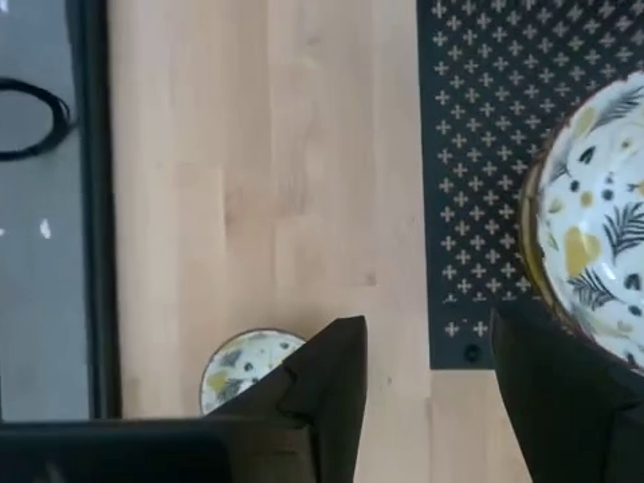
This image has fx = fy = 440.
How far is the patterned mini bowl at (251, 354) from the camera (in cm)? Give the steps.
Actual span ≈ 8.8 cm
Opposite edges: (200, 392), (282, 331)
Apparent span = √((282 - 200)² + (392 - 331)²) = 102 px
Depth = focal length × actual span / apparent span = 440 × 8.8 / 102 = 38.0 cm
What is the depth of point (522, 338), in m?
0.085
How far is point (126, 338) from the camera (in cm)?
41.1
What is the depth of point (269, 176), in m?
0.390
